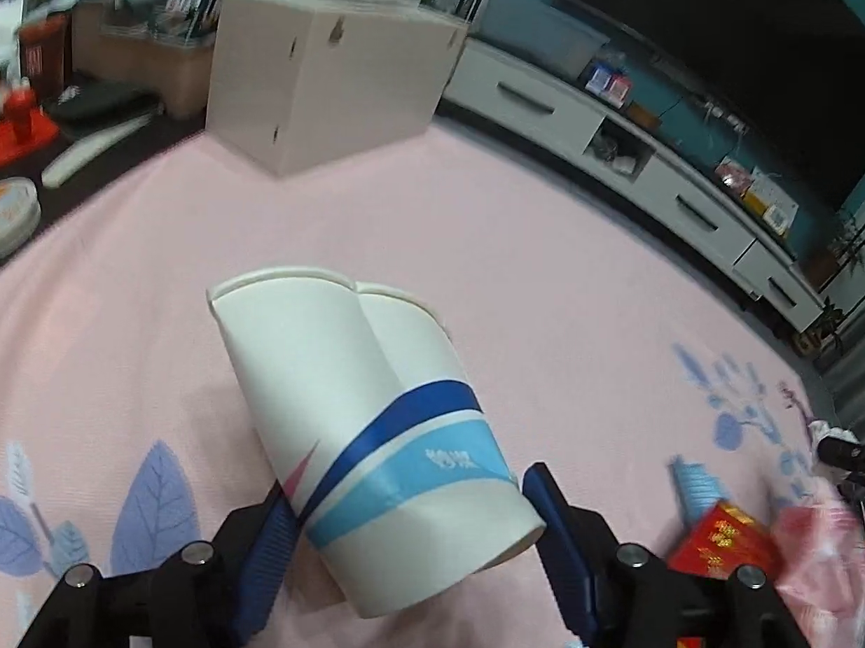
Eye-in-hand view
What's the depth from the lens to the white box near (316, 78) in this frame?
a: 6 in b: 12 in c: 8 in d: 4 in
c: 8 in
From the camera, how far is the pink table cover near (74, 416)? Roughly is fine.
5 in.
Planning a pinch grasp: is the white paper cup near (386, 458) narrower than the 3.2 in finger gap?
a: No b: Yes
b: Yes
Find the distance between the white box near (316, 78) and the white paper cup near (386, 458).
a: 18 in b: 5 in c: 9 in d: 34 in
c: 9 in
